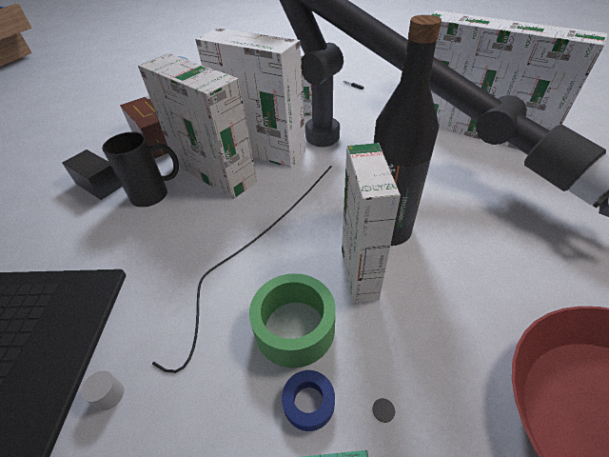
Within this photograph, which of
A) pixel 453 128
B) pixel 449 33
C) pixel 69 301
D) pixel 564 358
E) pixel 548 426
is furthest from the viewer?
pixel 453 128

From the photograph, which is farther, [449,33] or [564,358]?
[449,33]

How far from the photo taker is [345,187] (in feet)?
1.443

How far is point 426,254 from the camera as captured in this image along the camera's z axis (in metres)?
0.530

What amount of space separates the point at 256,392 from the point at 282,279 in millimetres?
134

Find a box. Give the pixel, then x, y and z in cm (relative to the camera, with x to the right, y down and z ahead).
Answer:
[263, 89], at (-6.9, -23.4, 59.5)

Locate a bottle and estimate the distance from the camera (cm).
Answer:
(411, 124), 40.2 cm

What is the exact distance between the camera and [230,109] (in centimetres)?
53.8

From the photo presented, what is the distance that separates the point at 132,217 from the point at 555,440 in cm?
65.0

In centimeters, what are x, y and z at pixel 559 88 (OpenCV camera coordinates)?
(42.9, -23.7, 59.8)

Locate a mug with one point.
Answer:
[139, 168]

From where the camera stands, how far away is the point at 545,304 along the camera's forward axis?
0.465m

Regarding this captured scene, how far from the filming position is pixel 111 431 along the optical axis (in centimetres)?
38.3

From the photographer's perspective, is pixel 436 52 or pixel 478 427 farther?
pixel 436 52

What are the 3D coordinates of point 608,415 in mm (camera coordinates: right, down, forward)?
(316, 195, 369)

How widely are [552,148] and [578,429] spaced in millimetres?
347

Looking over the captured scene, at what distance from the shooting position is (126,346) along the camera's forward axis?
450 millimetres

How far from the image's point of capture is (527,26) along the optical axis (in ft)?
1.966

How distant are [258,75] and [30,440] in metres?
0.558

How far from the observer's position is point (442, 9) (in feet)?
4.337
